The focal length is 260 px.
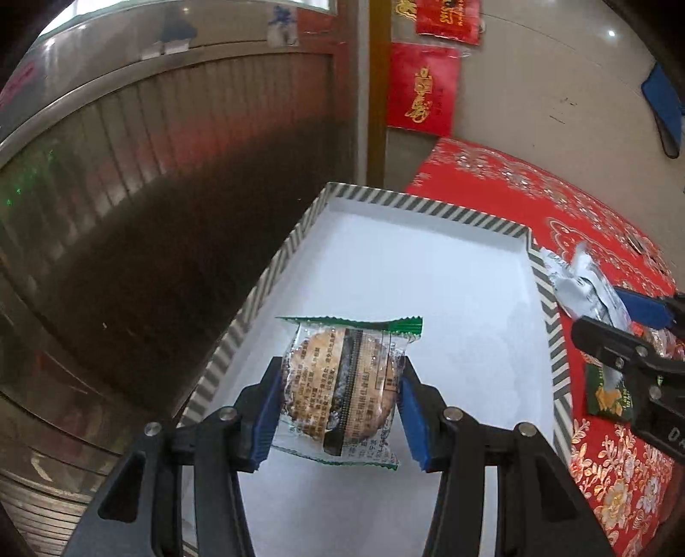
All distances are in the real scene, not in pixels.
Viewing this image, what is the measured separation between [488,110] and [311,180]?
49.1 cm

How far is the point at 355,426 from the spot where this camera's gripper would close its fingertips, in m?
0.043

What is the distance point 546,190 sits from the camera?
386 mm

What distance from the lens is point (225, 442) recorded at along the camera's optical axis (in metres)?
0.063

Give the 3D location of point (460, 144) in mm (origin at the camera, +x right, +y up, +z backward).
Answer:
(291, 358, -502)

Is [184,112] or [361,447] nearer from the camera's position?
[361,447]

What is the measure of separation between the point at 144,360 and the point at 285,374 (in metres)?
0.275

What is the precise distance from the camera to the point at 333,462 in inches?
3.54

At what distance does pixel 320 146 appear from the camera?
477 millimetres

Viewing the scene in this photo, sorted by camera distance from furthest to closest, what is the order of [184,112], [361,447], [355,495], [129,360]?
[129,360] > [184,112] > [355,495] > [361,447]

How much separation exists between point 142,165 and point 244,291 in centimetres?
26.8

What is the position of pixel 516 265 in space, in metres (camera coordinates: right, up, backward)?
(0.189, 0.032, -0.232)

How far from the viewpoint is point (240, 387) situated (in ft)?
0.516

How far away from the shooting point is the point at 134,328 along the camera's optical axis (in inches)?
9.33

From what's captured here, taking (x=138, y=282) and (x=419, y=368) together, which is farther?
(x=138, y=282)

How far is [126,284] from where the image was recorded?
0.216 m

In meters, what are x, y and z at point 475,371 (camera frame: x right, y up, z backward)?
(0.097, -0.054, -0.163)

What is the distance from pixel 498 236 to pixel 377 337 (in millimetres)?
213

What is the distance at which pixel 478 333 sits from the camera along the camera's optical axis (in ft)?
0.598

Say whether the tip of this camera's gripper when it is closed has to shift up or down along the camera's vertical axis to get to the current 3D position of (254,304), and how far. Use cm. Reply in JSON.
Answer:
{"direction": "up", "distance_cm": 2.8}

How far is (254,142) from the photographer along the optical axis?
32.1 cm

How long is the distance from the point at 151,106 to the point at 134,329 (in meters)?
0.246

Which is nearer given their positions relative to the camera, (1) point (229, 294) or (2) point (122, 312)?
(2) point (122, 312)

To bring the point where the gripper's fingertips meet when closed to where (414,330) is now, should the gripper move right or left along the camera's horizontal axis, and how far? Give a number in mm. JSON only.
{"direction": "right", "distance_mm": 34}

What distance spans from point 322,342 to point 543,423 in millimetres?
167

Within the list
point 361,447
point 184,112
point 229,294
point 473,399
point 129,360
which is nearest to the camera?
point 361,447

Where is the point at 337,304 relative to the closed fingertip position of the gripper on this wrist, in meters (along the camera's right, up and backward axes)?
(-0.001, 0.027, -0.072)
